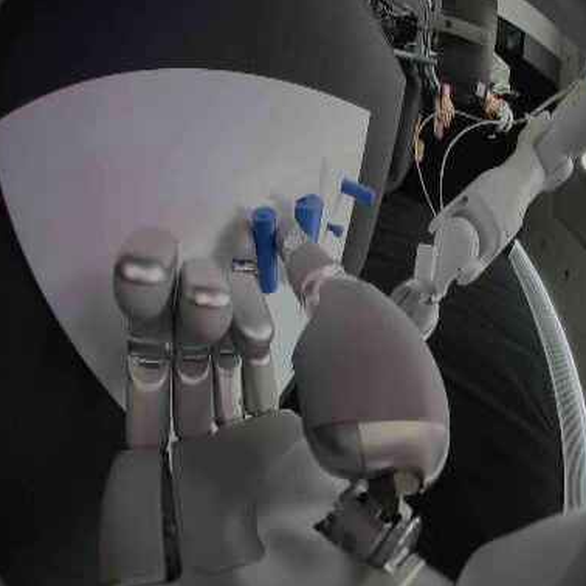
Q1. How far off is the point at (392, 237) from whoever took this picture? Use mm. No need to be exact.
A1. It's 1754 millimeters away.

Q2. How much distance separates the camera from the point at (113, 361)? Use mm. No need to be exact.
A2. Looks like 85 millimeters.

Q3. What's the range from the camera to the point at (185, 231)? Use mm. No need to be exact.
A3. 101 millimeters from the camera.

Q4. Estimate how far from the lens the point at (453, 298) is. Use mm. No need to be exact.
A4. 1320 millimeters from the camera.

Q5. Estimate how far from the lens the point at (441, 310) is. Use mm. No need to be exact.
A5. Close to 1223 millimeters.

Q6. How far is the point at (360, 101) from me, looking through this camera? Use mm. No need to be exact.
A6. Looks like 238 millimeters.

Q7. The point at (276, 310) — depth? Use mm. No need to be exact.
A7. The point at (276, 310) sits about 221 millimeters away.

